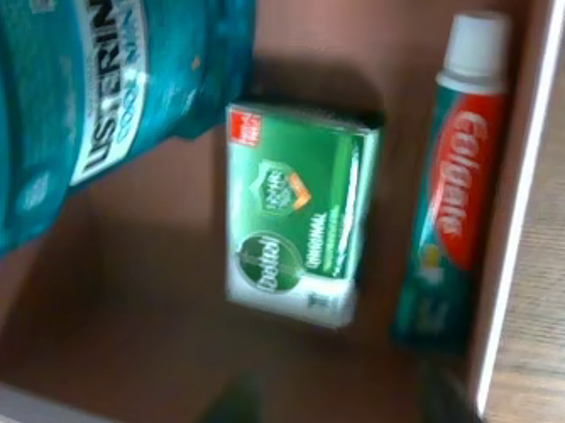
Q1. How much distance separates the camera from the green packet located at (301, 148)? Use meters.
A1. approx. 0.198 m

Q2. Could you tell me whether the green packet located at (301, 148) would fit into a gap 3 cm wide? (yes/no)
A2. no

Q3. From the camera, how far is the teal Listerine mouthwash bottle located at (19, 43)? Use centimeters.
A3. approx. 10.5 cm

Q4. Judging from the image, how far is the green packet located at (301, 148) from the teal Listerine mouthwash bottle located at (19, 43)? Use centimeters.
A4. approx. 10.6 cm

